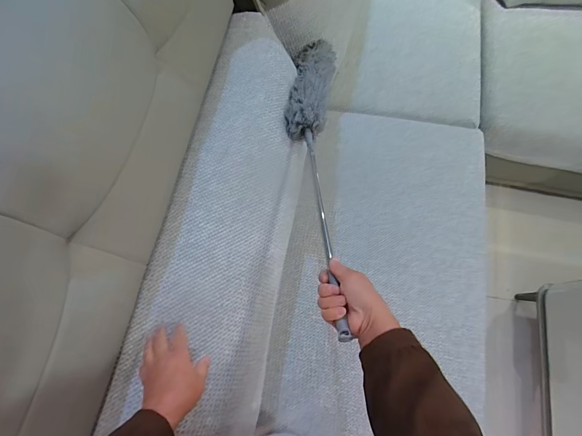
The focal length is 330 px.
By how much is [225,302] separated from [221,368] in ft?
0.358

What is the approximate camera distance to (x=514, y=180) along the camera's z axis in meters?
1.291

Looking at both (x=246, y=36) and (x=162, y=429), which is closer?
(x=162, y=429)

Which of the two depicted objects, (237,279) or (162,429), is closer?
(162,429)

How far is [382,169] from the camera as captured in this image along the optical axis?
3.050 feet

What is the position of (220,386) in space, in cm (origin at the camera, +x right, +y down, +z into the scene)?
(-11.9, 28.7, 56.1)

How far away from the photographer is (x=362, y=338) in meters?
0.418

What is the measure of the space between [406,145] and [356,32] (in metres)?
0.440

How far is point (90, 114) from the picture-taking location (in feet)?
1.400

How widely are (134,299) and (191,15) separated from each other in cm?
50.7

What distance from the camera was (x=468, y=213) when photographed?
85.4cm

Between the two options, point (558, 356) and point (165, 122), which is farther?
point (558, 356)

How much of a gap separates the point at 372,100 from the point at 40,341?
0.996 m

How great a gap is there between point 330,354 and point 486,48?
1121 mm

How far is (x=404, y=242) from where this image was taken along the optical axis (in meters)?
0.835

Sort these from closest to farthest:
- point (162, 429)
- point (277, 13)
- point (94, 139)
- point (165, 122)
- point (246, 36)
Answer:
point (162, 429), point (94, 139), point (165, 122), point (246, 36), point (277, 13)

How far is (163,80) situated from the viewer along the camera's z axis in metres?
0.531

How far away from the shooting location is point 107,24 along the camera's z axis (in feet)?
1.402

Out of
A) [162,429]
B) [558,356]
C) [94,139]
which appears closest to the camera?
[162,429]

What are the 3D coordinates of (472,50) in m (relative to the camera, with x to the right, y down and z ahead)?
(0.619, -0.571, 1.080)

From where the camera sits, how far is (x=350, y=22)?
997mm

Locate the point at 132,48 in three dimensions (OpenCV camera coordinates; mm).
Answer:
(-221, -238, 468)

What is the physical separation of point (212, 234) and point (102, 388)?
28.0 cm
